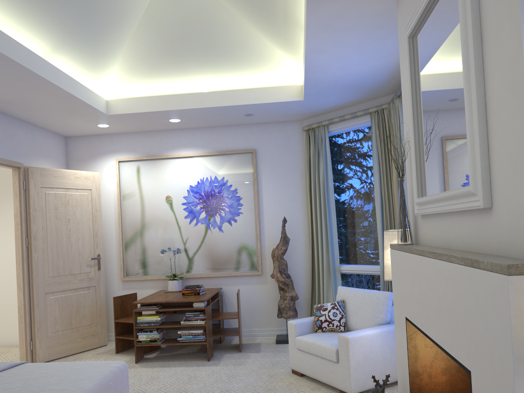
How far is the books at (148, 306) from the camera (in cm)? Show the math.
Edge pixels: (138, 308), (161, 306)
Real size ≈ 23.8 cm
Size in the image = √((161 - 138)² + (308 - 306)²) = 23 px
Focal length ≈ 450 px
Depth = focal length × real size / size in the image = 450 × 23.8 / 23 = 465.7 cm
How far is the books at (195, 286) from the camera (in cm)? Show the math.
Edge pixels: (184, 287), (203, 286)
Real size ≈ 21.0 cm
Size in the image = √((203 - 184)² + (287 - 286)²) = 19 px
Depth = focal length × real size / size in the image = 450 × 21.0 / 19 = 497.4 cm
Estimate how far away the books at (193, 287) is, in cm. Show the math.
Edge pixels: (182, 289), (204, 287)
Real size ≈ 23.5 cm
Size in the image = √((204 - 182)² + (289 - 287)²) = 22 px
Depth = focal length × real size / size in the image = 450 × 23.5 / 22 = 480.7 cm
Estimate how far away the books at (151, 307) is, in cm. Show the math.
Edge pixels: (137, 308), (161, 306)
Real size ≈ 24.0 cm
Size in the image = √((161 - 137)² + (308 - 306)²) = 24 px
Depth = focal length × real size / size in the image = 450 × 24.0 / 24 = 450.0 cm
